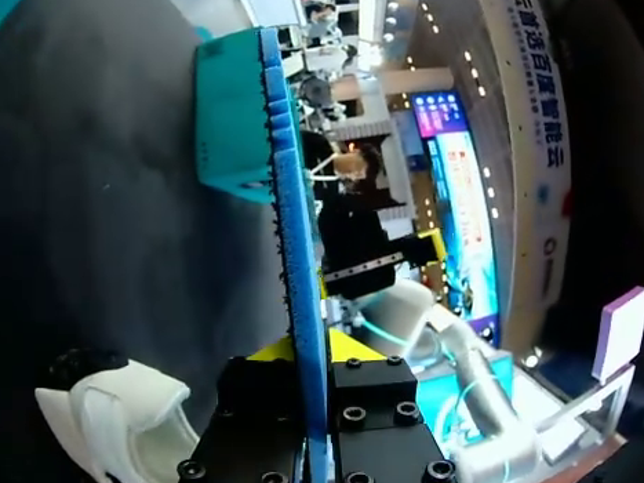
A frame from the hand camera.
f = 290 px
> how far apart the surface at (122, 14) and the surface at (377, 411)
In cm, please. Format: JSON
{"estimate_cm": 46.0}
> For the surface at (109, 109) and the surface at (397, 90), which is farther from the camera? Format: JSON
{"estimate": "surface at (397, 90)"}
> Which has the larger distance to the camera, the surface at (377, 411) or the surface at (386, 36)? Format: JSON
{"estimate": "surface at (386, 36)"}
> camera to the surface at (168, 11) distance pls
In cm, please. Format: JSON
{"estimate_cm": 33.3}
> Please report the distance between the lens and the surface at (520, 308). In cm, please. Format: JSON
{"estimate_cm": 458.5}
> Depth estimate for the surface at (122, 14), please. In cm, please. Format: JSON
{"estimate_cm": 22.3}
